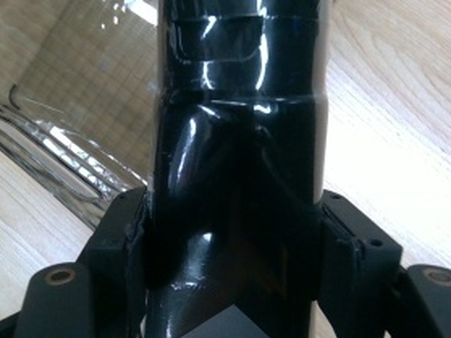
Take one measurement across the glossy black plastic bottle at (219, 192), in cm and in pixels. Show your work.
Real size ~ 3.8 cm
Opposite edges: (151, 189), (319, 198)
Size in the image = sqrt((319 - 151)**2 + (198 - 189)**2) = 168 px
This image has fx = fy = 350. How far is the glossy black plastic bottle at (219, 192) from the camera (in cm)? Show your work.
Distance from the camera = focal length * real size / size in the image = 350 * 3.8 / 168 = 7.9 cm
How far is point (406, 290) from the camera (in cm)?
6.5
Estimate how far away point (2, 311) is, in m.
0.258
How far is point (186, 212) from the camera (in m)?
0.076
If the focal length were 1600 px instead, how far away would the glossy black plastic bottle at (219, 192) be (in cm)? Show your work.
Distance from the camera = focal length * real size / size in the image = 1600 * 3.8 / 168 = 36.2 cm
